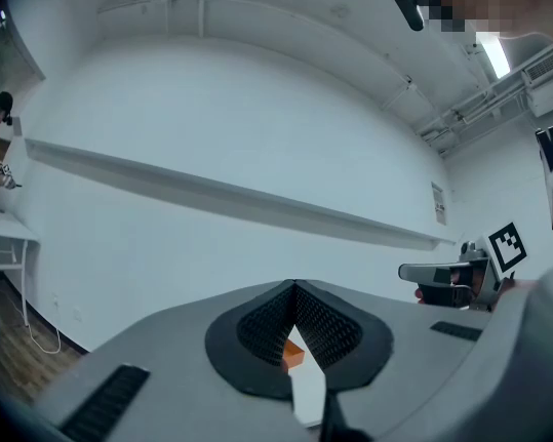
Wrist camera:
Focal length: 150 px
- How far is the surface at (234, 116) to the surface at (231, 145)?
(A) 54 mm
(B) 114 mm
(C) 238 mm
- (C) 238 mm
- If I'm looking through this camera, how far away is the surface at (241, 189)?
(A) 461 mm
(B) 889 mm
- (B) 889 mm
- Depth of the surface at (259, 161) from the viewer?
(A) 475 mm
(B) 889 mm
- (B) 889 mm
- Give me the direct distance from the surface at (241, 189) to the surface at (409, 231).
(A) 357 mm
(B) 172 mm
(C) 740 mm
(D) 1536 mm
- (D) 1536 mm
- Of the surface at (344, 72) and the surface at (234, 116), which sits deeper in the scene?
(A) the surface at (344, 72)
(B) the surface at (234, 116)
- (A) the surface at (344, 72)
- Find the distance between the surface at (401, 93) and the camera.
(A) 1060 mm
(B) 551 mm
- (A) 1060 mm
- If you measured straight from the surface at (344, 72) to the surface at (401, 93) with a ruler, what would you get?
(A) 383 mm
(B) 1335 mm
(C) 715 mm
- (C) 715 mm
